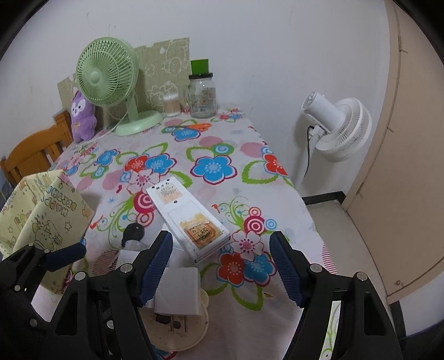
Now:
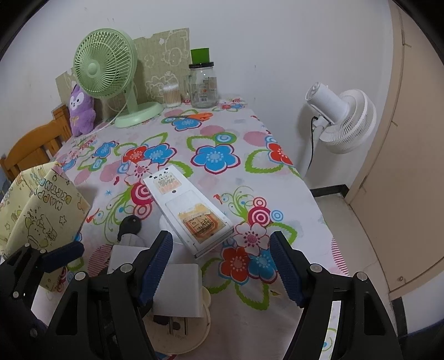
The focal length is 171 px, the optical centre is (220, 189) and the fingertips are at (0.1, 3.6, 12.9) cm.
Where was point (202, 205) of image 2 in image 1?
[201, 215]
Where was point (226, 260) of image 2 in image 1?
[223, 265]
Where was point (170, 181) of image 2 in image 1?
[171, 192]
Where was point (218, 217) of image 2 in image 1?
[216, 226]
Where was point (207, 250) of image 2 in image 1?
[206, 255]
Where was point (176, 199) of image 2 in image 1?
[178, 209]
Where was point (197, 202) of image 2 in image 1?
[197, 212]
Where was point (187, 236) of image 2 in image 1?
[188, 243]
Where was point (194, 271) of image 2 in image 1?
[193, 274]
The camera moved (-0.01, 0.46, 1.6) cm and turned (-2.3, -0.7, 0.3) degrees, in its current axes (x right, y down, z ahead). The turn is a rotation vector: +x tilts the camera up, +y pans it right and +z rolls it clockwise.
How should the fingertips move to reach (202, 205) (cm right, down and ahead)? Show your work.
Match in image 1: (201, 215)
Lens distortion: small
With the camera's turn undone = (201, 215) rotated by (2.3, 0.7, -0.3) degrees = (203, 208)
Shift in y = 208 - 205 = 3 px, too small to triangulate
Depth ≈ 15.9 cm
Right of the camera = (x - centre x) · depth / focal length = (202 - 220) · 15.9 / 171 = -1.7 cm
Down from the camera = (y - centre y) · depth / focal length = (205 - 189) · 15.9 / 171 = 1.5 cm
From the fingertips = (right, down, depth) - fingertips = (-1.7, 1.5, 15.9) - (0.1, 3.6, 12.9) = (-1.8, -2.1, 3.0) cm
Between the fingers? no
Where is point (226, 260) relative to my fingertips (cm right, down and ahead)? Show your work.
Match in image 1: (223, 265)
Lens distortion: small
With the camera's turn undone = (223, 265) rotated by (2.3, 0.7, -0.3) degrees = (225, 257)
Shift in y = 257 - 260 = -3 px, too small to triangulate
Depth ≈ 16.2 cm
Right of the camera ≈ 0.6 cm
Down from the camera ≈ 7.1 cm
From the fingertips = (right, down, depth) - fingertips = (0.6, 7.1, 16.2) - (0.1, 3.6, 12.9) = (0.5, 3.5, 3.3) cm
Between the fingers? no
